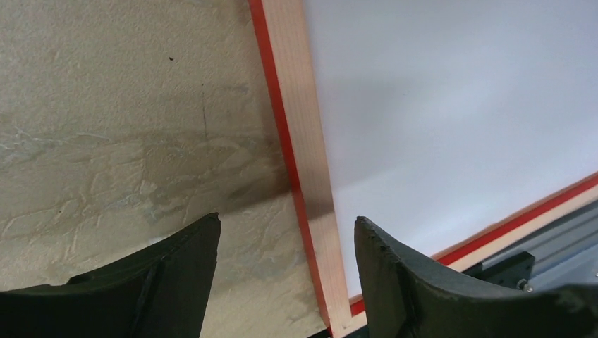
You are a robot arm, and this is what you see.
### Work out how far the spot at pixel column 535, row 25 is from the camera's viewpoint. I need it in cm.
Maybe 19.5 centimeters.

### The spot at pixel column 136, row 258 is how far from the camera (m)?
The spot at pixel column 136, row 258 sits about 0.088 meters away.

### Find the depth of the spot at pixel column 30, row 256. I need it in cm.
Somewhere near 13.1 centimeters.

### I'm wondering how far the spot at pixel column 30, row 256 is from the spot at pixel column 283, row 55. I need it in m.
Around 0.140 meters.

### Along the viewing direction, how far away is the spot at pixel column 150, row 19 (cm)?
The depth is 11.5 centimeters.

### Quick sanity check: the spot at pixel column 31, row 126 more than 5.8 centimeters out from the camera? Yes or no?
Yes.

